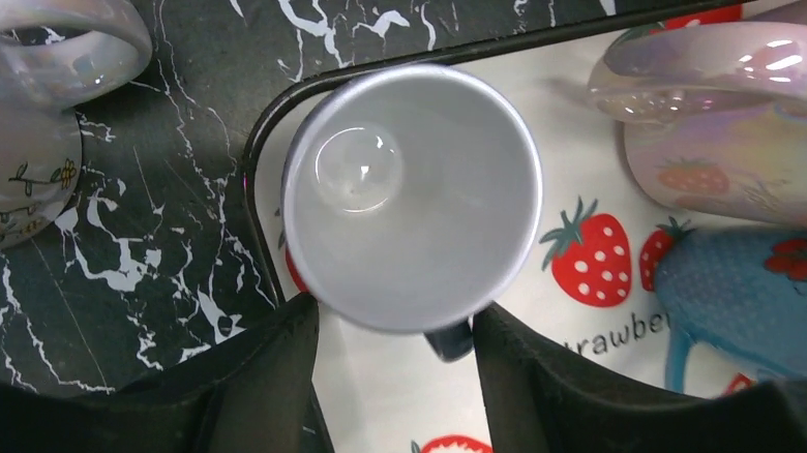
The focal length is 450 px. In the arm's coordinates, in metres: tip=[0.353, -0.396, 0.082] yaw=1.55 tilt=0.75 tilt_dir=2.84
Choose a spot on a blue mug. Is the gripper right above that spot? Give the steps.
Blue mug: at (751, 281)
Where the gripper would land: (393, 305)
Offset right in the picture ~ 0.155 m
Offset up in the picture ~ -0.001 m
Picture right, in the arm's axes = (cos(yaw), sin(yaw)) = (cos(1.55), sin(1.55)) = (0.021, 1.000)
Picture up, in the arm's axes = (-sin(yaw), cos(yaw)) = (-1.000, 0.021)
Move = offset right * picture right + offset up * picture up = 0.155 * (0.021, 1.000) + (-0.001) * (-1.000, 0.021) = (0.004, 0.155) m
Goal = tip + move = (0.353, -0.396) + (0.004, 0.155) = (0.357, -0.241) m
Length of the move = sqrt(0.004**2 + 0.155**2) = 0.155 m
Lined up (within 0.02 m)? 0.155 >= 0.02, so no
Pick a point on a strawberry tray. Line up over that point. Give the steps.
Strawberry tray: at (400, 398)
Where the gripper would land: (393, 305)
Offset right in the picture ~ 0.018 m
Offset up in the picture ~ -0.066 m
Picture right, in the arm's axes = (cos(yaw), sin(yaw)) = (cos(1.55), sin(1.55)) = (0.021, 1.000)
Picture up, in the arm's axes = (-sin(yaw), cos(yaw)) = (-1.000, 0.021)
Move = offset right * picture right + offset up * picture up = 0.018 * (0.021, 1.000) + (-0.066) * (-1.000, 0.021) = (0.066, 0.017) m
Goal = tip + move = (0.353, -0.396) + (0.066, 0.017) = (0.419, -0.379) m
Length of the move = sqrt(0.066**2 + 0.017**2) = 0.068 m
Lined up before moving (within 0.02 m)? 0.068 >= 0.02, so no
